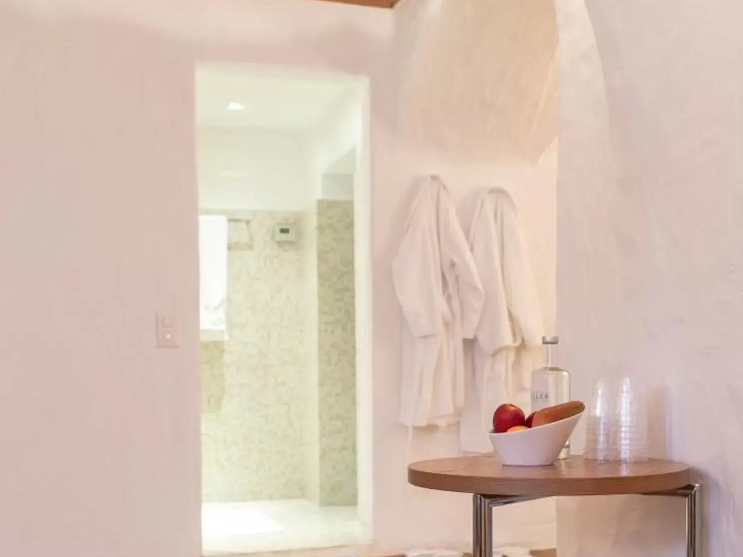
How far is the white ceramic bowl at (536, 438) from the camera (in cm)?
186.3
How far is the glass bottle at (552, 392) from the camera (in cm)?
213.3
